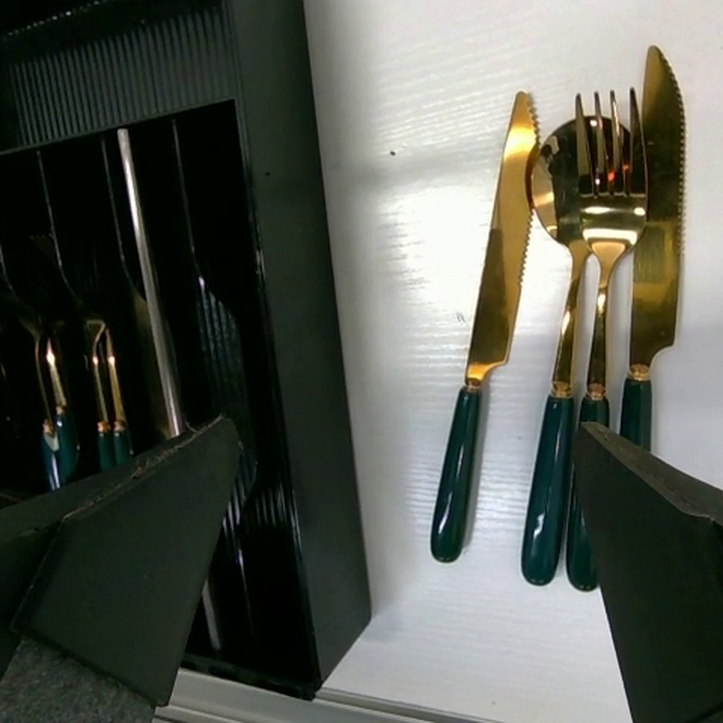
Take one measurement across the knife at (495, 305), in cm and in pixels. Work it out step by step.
True size ≈ 18.8 cm
Opposite edges: (446, 560), (532, 114)
Apparent size = √((532 - 446)² + (560 - 114)²) = 454 px
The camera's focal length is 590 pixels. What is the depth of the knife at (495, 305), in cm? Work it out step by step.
Depth = focal length · true size / apparent size = 590 · 18.8 / 454 = 24.4 cm
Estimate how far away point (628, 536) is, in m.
0.109
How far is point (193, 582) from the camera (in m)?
0.123
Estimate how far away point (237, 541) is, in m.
0.299
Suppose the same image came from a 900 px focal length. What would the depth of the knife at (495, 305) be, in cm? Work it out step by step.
Depth = focal length · true size / apparent size = 900 · 18.8 / 454 = 37.3 cm
